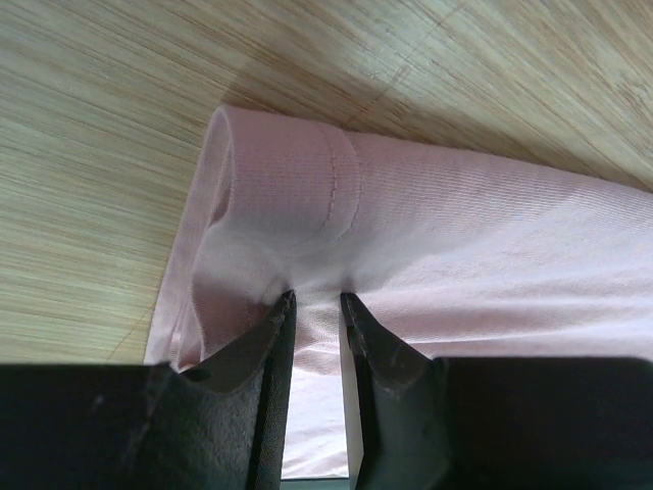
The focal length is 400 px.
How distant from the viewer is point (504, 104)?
0.099 metres

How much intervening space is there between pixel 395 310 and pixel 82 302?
0.379 ft

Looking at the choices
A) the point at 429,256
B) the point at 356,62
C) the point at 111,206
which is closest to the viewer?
the point at 356,62

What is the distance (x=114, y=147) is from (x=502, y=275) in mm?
133

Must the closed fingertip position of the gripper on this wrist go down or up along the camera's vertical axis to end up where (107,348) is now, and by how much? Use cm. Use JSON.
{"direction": "down", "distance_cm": 2.4}

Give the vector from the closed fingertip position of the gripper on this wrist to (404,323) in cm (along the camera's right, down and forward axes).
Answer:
(3.6, 1.4, 1.9)

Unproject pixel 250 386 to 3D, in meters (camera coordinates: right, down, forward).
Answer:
(-0.012, 0.022, 0.064)

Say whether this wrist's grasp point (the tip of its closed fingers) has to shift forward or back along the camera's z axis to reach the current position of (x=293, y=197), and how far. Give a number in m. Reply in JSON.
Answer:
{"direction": "back", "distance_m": 0.049}

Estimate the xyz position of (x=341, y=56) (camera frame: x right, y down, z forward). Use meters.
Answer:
(0.003, -0.040, 0.084)

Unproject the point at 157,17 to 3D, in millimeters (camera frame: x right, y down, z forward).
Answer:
(-32, -43, 74)

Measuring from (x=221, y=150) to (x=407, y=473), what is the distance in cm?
7.5

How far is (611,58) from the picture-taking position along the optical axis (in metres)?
0.093

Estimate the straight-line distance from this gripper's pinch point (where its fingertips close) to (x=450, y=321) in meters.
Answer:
0.061

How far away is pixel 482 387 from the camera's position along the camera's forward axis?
0.107 ft

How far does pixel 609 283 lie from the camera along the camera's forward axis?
0.164 m

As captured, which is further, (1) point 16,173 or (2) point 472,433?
(1) point 16,173

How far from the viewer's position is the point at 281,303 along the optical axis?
13.0 centimetres

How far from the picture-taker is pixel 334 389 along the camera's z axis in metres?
0.225

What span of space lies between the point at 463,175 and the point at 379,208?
0.080 feet

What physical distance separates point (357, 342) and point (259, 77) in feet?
0.207

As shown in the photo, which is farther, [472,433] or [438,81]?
[438,81]

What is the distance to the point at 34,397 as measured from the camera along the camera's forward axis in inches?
1.25

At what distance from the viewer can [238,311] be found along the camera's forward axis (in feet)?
0.463

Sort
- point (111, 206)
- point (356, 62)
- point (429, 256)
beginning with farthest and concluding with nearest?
point (429, 256), point (111, 206), point (356, 62)

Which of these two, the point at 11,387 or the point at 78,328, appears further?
the point at 78,328

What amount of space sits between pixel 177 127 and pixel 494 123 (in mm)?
79

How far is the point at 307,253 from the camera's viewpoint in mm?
123
